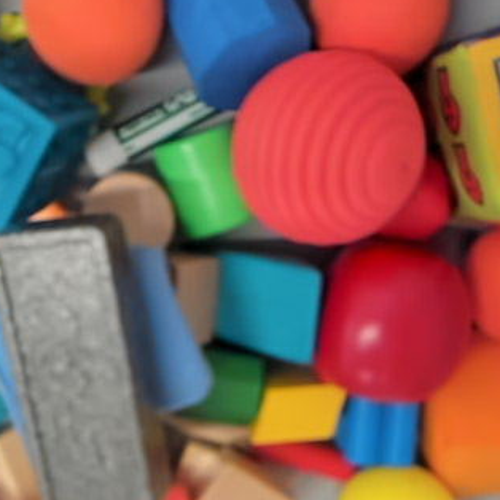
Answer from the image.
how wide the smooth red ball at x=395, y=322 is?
approx. 69 mm
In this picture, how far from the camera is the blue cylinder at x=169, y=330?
approx. 339 mm
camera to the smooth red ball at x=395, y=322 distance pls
approx. 361 mm
